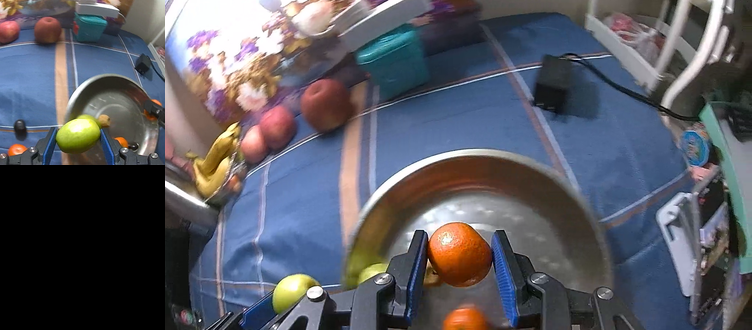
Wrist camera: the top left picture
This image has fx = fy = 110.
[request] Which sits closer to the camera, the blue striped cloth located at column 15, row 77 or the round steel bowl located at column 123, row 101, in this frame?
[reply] The blue striped cloth
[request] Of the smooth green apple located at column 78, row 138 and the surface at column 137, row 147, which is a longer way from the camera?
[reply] The surface at column 137, row 147
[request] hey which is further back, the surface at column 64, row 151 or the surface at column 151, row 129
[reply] The surface at column 151, row 129
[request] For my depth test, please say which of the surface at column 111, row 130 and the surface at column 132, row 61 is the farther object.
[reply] The surface at column 132, row 61
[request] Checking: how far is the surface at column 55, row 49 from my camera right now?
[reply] 26.6 cm
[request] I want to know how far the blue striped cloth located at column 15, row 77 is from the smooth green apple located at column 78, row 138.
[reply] 19.3 cm
